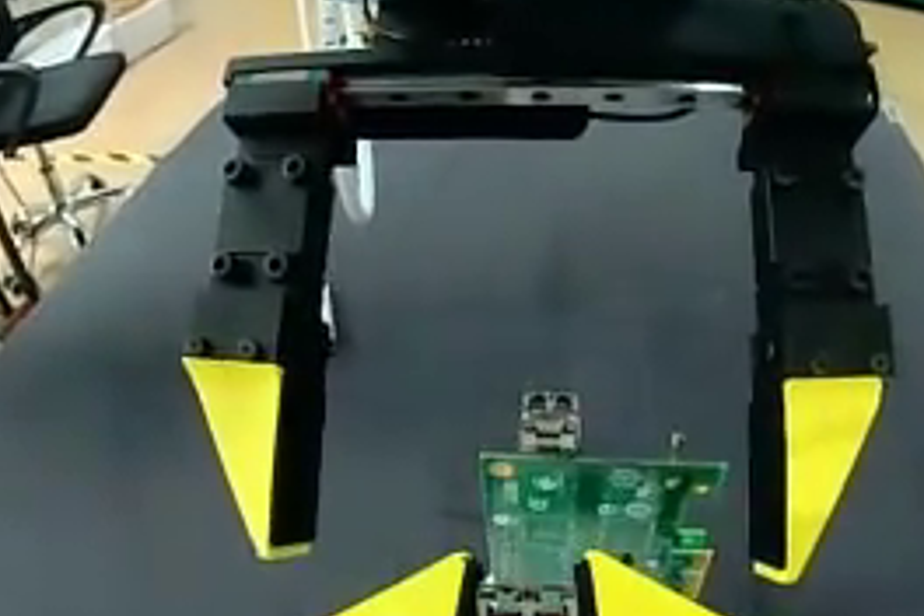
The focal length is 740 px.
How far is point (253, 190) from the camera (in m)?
0.141
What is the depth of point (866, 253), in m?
0.128
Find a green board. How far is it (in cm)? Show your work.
Position in the image: (558, 509)
Edges: (486, 520), (696, 525)
Span in pixels = sqrt((696 - 486)^2 + (525 - 520)^2) = 210 px
Real span: about 6.0 cm
Distance from the camera = focal length * real span / span in pixels = 740 * 6.0 / 210 = 21.1 cm
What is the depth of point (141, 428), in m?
0.375
